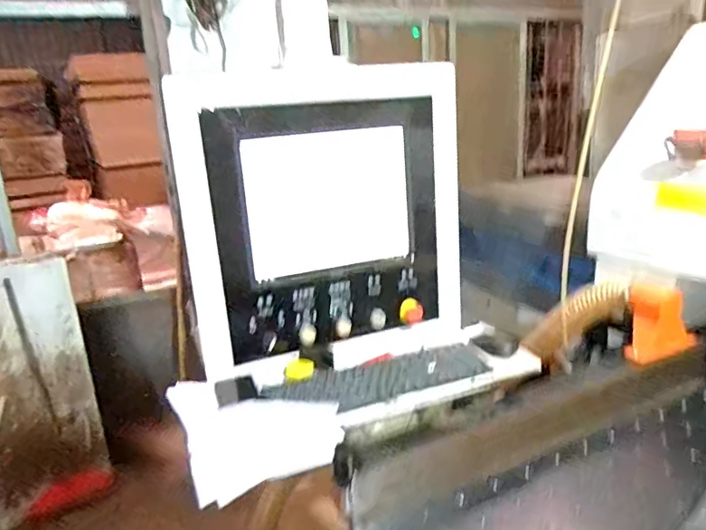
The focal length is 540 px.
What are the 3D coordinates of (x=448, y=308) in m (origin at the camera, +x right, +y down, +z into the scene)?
(0.217, 0.100, 1.218)

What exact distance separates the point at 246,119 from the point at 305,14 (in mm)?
311

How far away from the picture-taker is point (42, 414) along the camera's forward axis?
2.284m

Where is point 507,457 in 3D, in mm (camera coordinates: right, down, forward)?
(285, 354, 991)

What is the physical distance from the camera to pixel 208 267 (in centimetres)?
103.1

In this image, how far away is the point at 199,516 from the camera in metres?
2.210

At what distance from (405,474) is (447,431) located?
0.118 metres

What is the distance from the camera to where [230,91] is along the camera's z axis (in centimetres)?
97.6

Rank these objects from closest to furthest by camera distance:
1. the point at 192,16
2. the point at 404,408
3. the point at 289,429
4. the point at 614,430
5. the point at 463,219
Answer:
1. the point at 289,429
2. the point at 404,408
3. the point at 614,430
4. the point at 463,219
5. the point at 192,16

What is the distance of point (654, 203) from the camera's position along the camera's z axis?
1270 mm

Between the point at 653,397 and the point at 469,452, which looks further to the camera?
the point at 653,397

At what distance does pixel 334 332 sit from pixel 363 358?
0.272 ft

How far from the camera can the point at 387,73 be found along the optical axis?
1064 millimetres

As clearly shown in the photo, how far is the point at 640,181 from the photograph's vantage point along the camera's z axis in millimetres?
1298

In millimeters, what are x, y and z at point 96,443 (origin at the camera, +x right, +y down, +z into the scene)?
(-1193, 829, 2492)

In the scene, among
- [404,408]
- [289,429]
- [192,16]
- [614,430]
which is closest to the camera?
[289,429]

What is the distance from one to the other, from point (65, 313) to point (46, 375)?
0.357 metres

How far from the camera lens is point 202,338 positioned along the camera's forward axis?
1046 mm

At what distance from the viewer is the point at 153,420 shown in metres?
2.527

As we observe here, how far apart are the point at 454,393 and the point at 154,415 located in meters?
1.988

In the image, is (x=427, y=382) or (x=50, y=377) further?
(x=50, y=377)

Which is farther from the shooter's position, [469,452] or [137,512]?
[137,512]

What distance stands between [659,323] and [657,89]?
60.0cm
